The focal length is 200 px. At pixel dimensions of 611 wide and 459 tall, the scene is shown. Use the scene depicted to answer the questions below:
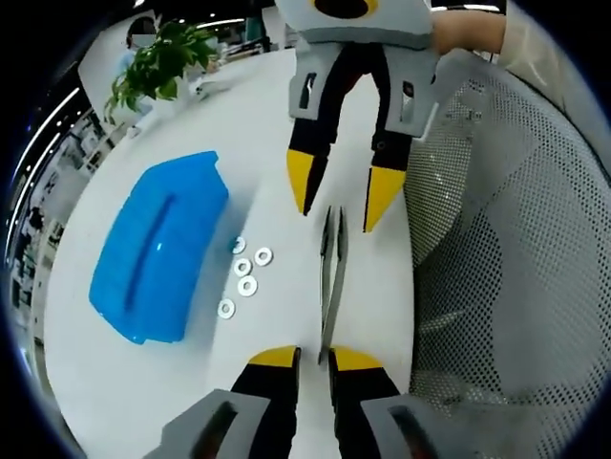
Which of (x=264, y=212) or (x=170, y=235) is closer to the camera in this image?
(x=170, y=235)

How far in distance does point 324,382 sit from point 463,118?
0.278 metres

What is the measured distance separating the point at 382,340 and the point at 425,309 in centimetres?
7.0

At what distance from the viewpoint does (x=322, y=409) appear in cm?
10.3

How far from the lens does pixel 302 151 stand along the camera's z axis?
120 millimetres

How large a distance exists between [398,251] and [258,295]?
0.113 m

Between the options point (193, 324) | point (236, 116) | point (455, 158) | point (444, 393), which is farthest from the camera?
point (236, 116)

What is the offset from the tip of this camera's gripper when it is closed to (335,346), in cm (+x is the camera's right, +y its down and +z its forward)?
(0.9, 0.7, 0.8)

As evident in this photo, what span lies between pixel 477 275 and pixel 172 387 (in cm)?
28.2

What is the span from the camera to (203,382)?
114mm

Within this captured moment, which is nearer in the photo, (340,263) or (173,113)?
(340,263)

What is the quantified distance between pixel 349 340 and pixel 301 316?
0.037m

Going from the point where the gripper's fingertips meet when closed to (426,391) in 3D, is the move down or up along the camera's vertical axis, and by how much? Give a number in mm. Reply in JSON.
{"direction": "down", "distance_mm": 55}

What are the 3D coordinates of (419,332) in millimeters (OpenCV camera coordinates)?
(93, 75, 155)

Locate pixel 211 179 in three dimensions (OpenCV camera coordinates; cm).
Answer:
(-9.5, -6.3, 15.6)

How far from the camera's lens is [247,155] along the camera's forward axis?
0.226 meters

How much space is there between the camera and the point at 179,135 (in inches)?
12.20

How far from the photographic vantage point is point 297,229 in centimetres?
16.7

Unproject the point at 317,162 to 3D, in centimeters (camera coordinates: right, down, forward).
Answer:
(0.0, -5.7, 12.4)

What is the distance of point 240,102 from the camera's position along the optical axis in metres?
0.336

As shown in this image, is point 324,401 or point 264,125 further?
point 264,125

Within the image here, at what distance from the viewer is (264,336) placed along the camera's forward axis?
13.0 centimetres

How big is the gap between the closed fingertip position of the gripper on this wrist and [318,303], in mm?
30

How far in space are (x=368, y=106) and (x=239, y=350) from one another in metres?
0.372

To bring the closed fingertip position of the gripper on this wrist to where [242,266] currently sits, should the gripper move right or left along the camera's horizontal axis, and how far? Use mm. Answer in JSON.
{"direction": "left", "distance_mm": 65}

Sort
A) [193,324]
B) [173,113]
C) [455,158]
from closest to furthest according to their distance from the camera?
1. [193,324]
2. [455,158]
3. [173,113]

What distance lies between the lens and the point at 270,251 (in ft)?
0.522
